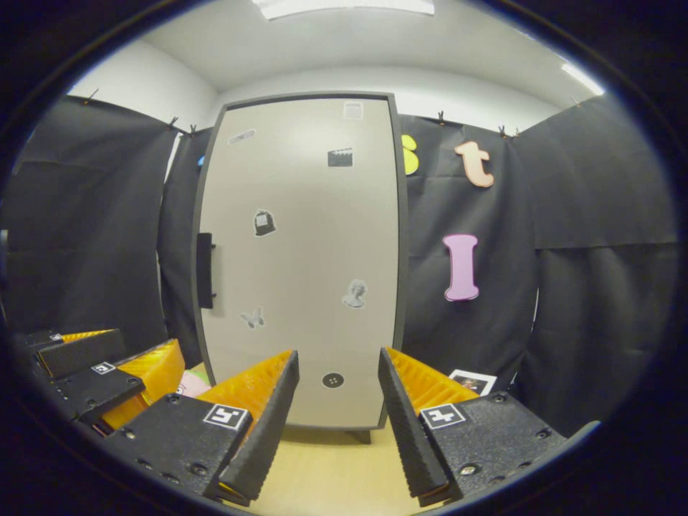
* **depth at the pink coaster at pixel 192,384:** 34.8cm
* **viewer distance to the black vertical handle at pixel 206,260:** 29.7cm
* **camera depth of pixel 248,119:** 30.8cm
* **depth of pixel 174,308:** 90.6cm
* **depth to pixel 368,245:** 31.9cm
